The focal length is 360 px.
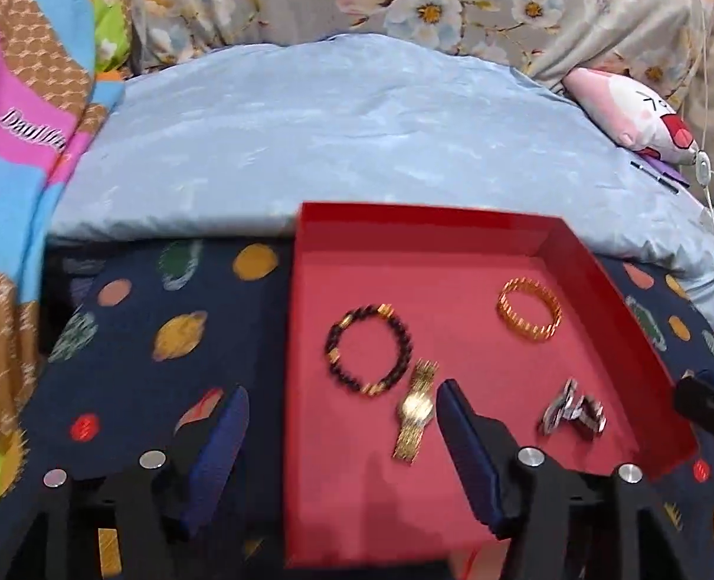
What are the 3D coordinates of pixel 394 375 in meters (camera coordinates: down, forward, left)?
(0.052, 0.216, -0.023)

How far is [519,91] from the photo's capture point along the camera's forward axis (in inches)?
31.93

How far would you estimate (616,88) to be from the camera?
680mm

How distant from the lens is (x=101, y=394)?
0.608ft

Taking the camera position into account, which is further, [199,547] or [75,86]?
[75,86]

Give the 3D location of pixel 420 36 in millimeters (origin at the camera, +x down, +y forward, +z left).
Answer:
(-708, 826, -186)

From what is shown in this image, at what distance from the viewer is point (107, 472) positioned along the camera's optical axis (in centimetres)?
15.1

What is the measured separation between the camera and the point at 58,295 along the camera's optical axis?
26.5 centimetres

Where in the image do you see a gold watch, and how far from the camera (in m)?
(415,418), 0.194 m

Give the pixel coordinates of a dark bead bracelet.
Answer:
[370,347]

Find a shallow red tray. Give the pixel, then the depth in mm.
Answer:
(606,285), 239 mm

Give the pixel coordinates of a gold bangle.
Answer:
[530,310]

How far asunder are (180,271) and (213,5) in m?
0.884

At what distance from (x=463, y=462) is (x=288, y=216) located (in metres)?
0.238

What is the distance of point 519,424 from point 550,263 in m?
0.177

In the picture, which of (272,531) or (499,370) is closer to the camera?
(272,531)

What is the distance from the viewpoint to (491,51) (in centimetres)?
84.5

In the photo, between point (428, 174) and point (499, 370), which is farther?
point (428, 174)

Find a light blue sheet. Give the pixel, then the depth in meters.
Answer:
(340, 132), 0.411 meters

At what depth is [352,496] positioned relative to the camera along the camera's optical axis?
6.48 inches

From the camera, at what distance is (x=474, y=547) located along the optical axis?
144 millimetres

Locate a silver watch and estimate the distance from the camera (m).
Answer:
[573,415], 0.194 m

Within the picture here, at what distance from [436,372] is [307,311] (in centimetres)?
9.8
